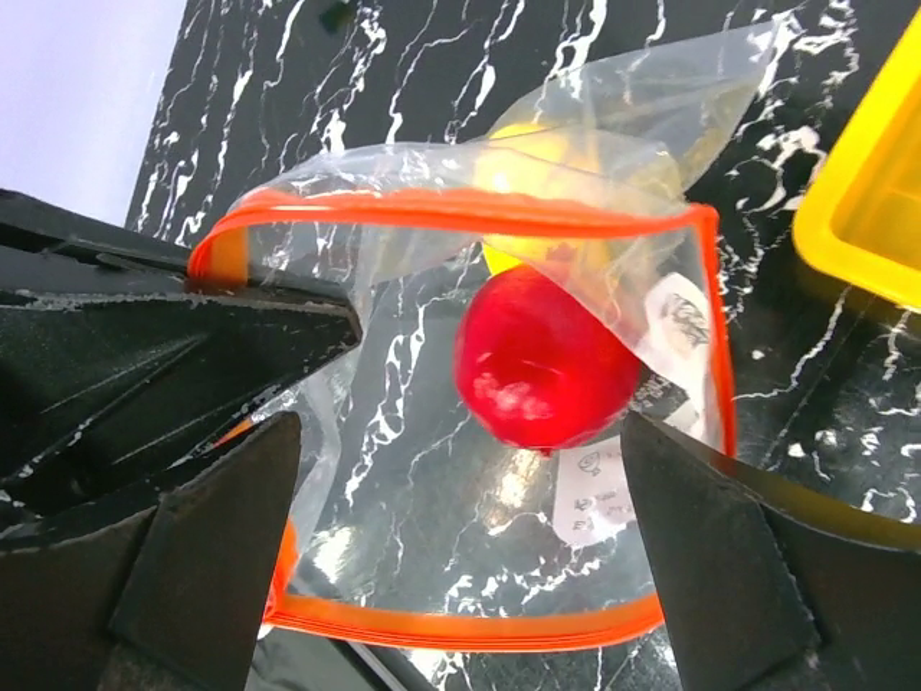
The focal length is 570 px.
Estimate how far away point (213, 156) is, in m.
0.49
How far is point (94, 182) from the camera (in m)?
0.57
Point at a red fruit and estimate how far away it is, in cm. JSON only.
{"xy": [544, 375], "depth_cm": 20.3}
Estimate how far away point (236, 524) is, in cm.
10.6
